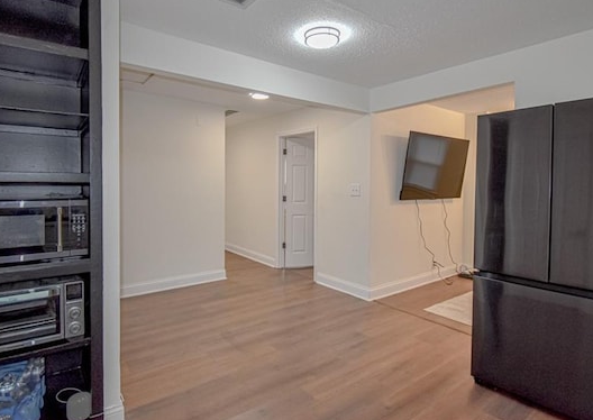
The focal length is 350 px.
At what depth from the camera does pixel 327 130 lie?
4660mm

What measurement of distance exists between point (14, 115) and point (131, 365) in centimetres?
191

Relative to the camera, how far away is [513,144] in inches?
88.5

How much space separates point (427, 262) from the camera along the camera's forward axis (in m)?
4.92

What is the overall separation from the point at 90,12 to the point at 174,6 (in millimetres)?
556

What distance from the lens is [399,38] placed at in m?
2.54

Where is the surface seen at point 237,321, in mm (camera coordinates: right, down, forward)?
(-589, 1107, 3529)

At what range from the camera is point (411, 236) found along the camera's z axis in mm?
4680

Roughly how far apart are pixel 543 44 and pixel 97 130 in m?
3.08

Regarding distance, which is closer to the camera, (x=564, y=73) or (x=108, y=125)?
(x=108, y=125)

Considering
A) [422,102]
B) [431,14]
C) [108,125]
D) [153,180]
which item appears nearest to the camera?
[108,125]

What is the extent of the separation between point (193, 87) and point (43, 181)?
261 cm

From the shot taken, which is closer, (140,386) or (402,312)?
(140,386)

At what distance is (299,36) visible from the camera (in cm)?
250

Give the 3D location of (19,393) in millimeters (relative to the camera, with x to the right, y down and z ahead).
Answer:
(-1410, 931, 1801)

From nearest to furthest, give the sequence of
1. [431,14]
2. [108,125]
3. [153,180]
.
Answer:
[108,125], [431,14], [153,180]

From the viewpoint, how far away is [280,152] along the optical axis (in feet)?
18.2

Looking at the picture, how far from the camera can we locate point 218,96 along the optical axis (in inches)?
169

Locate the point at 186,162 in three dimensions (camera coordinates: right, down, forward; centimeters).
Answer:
(-146, -64, 461)

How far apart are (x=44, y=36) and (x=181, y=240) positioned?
3.08 meters

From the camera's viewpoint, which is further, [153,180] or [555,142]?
[153,180]

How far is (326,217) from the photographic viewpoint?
15.6 feet

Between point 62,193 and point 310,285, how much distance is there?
338 centimetres
